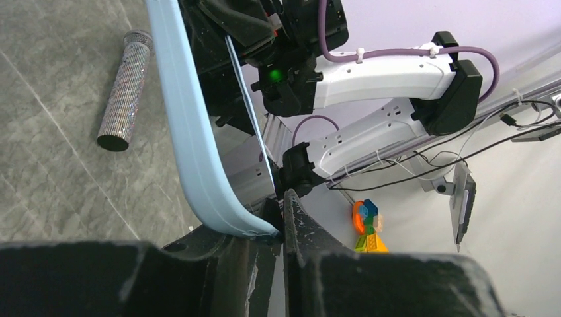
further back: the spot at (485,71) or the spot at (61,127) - The spot at (485,71).
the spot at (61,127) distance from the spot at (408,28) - 70.6 centimetres.
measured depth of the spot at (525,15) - 64.6 centimetres.
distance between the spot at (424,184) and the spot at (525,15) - 47.6 centimetres.
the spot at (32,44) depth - 36.3 centimetres.
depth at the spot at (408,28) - 66.4 centimetres.
